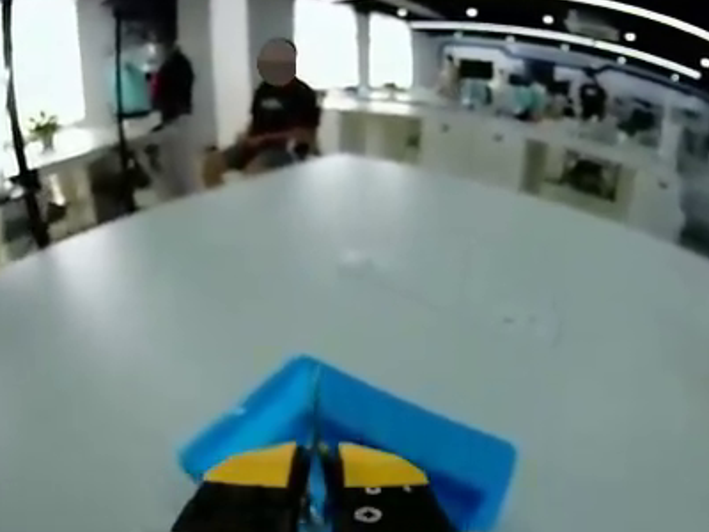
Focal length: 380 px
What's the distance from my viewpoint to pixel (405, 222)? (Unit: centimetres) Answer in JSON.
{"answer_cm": 65.2}
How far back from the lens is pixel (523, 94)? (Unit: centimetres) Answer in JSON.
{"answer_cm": 446.7}
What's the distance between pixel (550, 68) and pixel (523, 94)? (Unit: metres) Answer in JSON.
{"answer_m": 0.578}
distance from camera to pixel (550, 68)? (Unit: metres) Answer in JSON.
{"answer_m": 4.131}
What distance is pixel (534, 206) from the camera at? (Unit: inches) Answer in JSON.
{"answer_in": 30.8}
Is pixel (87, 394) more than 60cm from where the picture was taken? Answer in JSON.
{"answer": false}
